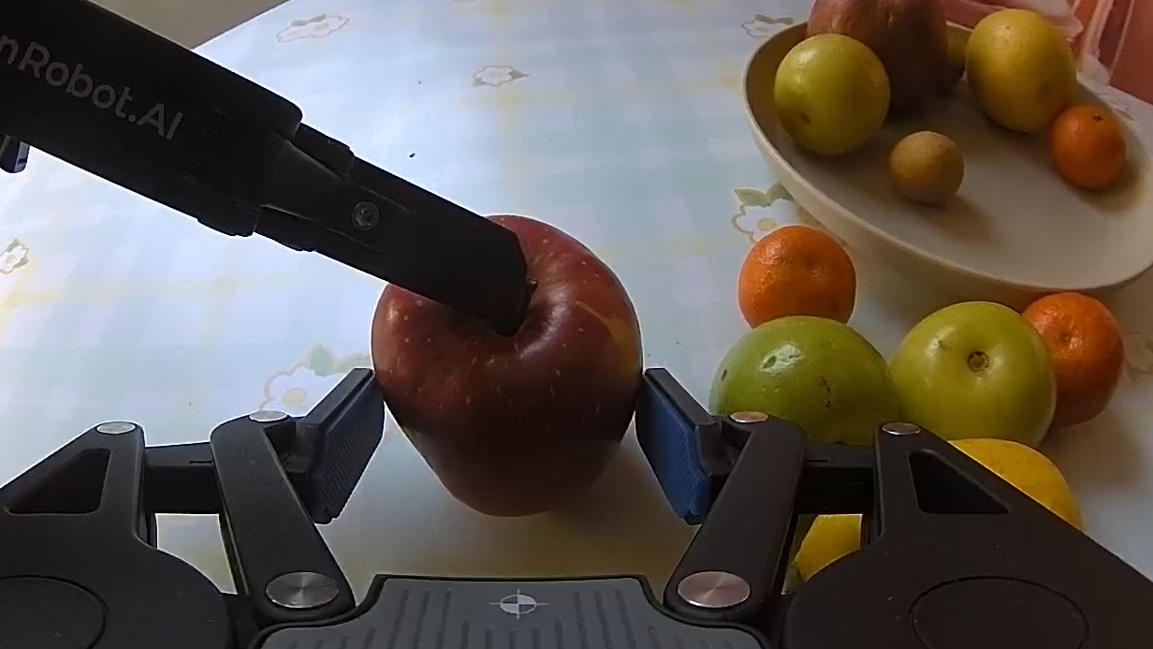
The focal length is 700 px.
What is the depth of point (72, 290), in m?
0.245
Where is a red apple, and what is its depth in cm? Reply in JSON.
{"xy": [518, 422], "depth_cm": 11.5}
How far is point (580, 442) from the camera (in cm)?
11.9
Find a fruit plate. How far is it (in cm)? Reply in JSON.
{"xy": [1017, 231], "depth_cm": 21.3}
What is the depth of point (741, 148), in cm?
27.6
